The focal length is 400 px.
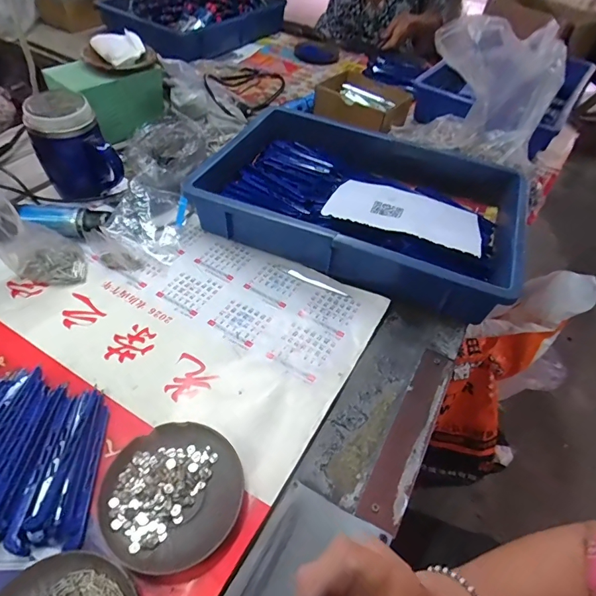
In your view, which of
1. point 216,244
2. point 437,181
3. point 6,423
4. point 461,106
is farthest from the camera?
point 461,106

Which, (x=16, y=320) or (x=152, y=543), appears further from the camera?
(x=16, y=320)

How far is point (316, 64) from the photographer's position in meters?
1.022

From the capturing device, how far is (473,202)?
2.121ft

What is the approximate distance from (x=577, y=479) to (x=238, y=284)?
1132 mm

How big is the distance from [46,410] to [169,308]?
164mm

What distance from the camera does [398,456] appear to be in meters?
0.383

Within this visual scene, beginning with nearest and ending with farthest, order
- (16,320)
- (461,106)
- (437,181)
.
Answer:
(16,320) < (437,181) < (461,106)

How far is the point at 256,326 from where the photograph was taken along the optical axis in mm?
475

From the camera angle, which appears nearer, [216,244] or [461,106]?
[216,244]

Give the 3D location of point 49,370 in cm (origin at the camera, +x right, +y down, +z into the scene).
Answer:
(-25.8, 7.6, 41.7)

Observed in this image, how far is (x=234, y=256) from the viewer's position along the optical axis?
548mm

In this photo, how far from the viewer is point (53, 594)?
0.293m

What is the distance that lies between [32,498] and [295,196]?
0.466 m

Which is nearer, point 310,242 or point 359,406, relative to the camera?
point 359,406

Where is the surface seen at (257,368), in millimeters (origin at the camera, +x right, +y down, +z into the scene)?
(-44, 77, 436)

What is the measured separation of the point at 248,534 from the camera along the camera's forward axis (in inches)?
13.05

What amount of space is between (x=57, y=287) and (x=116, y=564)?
0.323 m

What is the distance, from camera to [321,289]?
1.700 feet

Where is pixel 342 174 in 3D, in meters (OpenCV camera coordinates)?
(0.073, -0.206, 0.667)

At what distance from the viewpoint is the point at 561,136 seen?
93.1 cm

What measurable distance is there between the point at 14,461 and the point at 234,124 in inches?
23.28

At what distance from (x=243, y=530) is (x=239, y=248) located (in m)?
0.348
